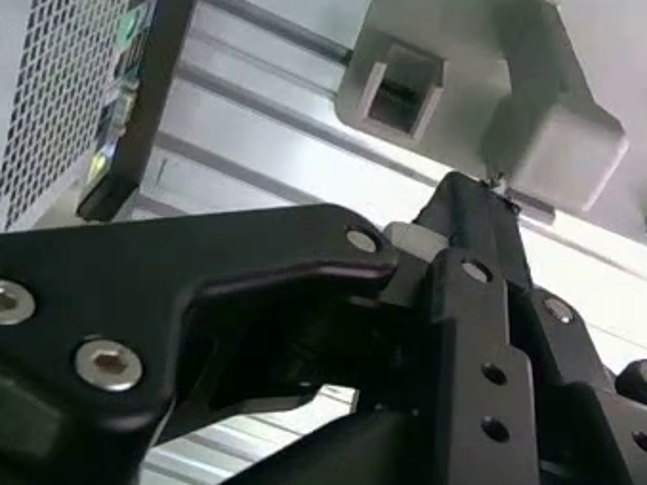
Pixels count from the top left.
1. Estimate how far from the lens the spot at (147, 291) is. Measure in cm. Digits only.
8.6
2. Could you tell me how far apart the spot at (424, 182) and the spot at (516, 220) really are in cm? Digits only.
23.0
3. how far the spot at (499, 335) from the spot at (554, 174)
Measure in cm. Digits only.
12.6
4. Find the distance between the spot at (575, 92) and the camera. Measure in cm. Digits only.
22.2
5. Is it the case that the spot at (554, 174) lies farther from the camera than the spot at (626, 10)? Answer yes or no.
no
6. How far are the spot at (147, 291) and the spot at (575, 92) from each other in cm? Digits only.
17.4
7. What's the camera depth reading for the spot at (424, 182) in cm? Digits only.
38.5
